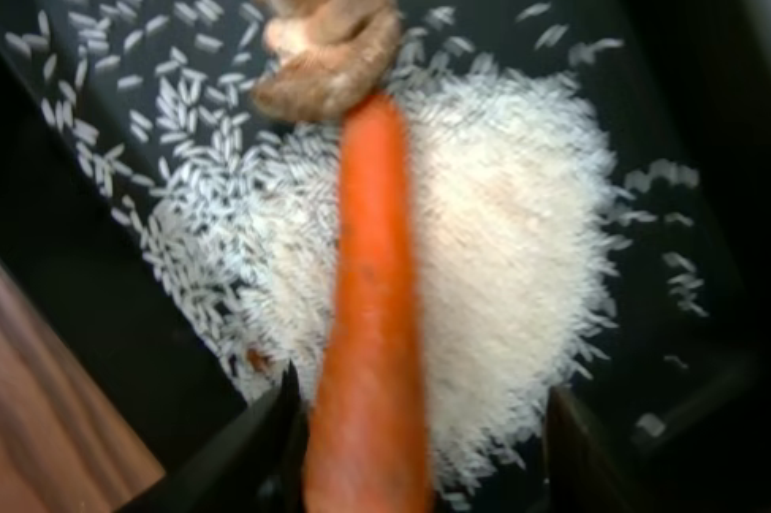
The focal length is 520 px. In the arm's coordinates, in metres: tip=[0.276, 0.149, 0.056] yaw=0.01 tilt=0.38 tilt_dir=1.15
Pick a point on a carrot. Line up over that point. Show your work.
Carrot: pixel (369, 307)
Going straight down, the gripper lands at: (386, 312)
Offset right in the picture ≈ -0.008 m
Offset up in the picture ≈ 0.011 m
Picture right, in the arm's axes = (cos(yaw), sin(yaw)) = (cos(0.01), sin(0.01)) = (1.000, 0.010)
Picture up, in the arm's axes = (-sin(yaw), cos(yaw)) = (-0.010, 1.000)
Move = offset right * picture right + offset up * picture up = -0.008 * (1.000, 0.010) + 0.011 * (-0.010, 1.000) = (-0.008, 0.011) m
Target = tip + move = (0.276, 0.149) + (-0.008, 0.011) = (0.268, 0.160) m
Distance to move = sqrt((-0.008)^2 + 0.011^2) = 0.014 m
Lined up already (within 0.02 m)? 0.014 < 0.02, so yes
